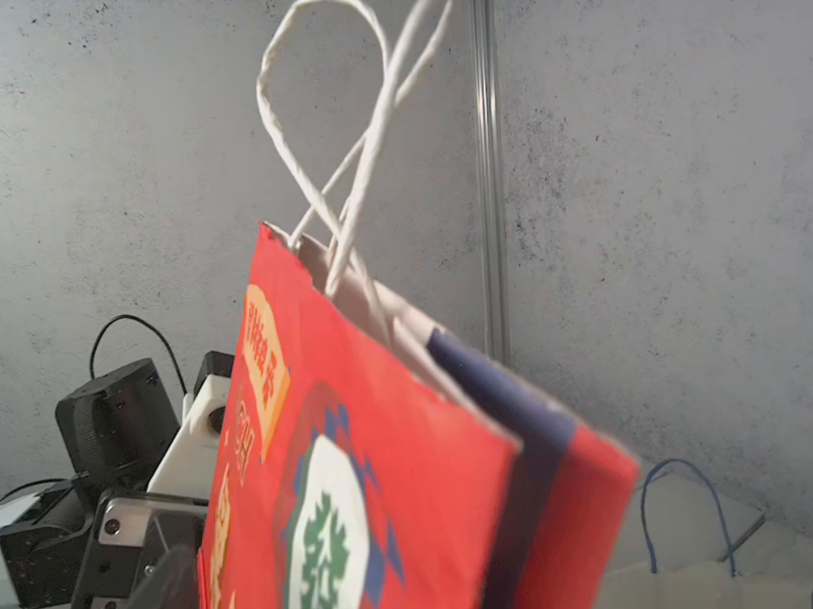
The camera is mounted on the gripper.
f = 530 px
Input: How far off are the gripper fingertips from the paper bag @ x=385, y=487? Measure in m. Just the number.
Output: 0.036
